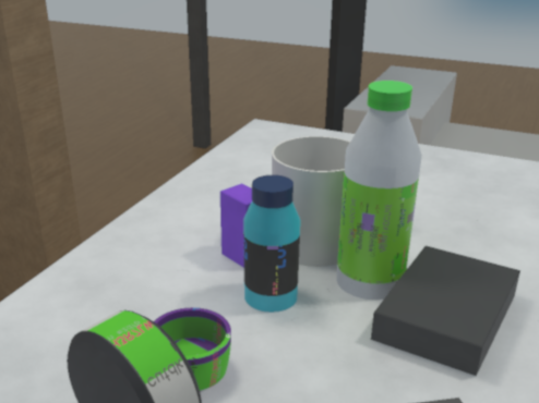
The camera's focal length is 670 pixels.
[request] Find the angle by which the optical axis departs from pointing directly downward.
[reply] approximately 64 degrees
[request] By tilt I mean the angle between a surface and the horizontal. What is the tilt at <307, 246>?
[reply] approximately 88 degrees
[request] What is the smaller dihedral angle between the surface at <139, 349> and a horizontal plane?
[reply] approximately 21 degrees
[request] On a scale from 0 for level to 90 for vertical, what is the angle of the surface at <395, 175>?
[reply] approximately 90 degrees
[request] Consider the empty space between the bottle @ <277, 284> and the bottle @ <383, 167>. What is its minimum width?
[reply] approximately 4 cm
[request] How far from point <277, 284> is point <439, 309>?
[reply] approximately 12 cm
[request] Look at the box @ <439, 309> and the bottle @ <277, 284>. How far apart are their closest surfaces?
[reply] approximately 7 cm
